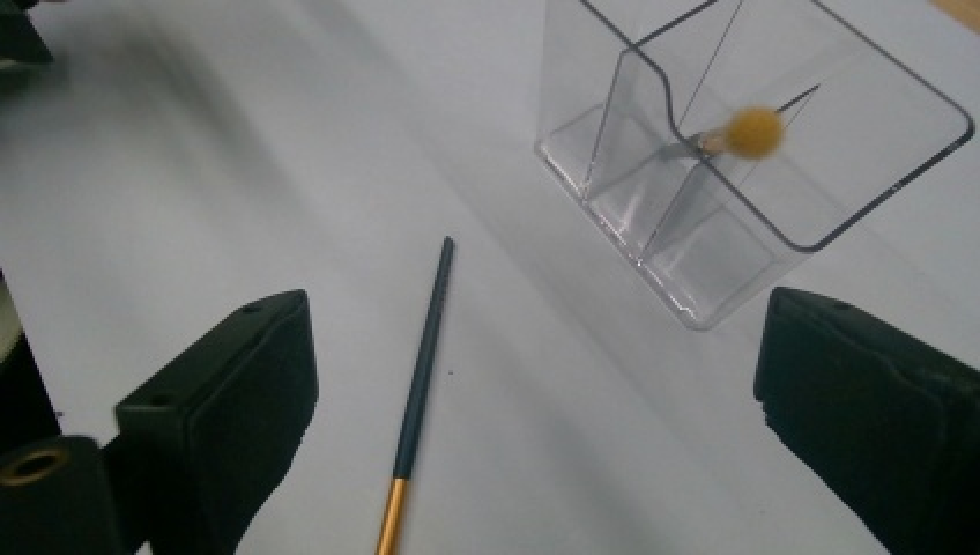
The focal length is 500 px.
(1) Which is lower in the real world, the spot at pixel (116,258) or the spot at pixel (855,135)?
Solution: the spot at pixel (116,258)
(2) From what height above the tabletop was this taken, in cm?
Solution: 22.1cm
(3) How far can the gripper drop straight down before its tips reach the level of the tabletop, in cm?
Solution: 11.4cm
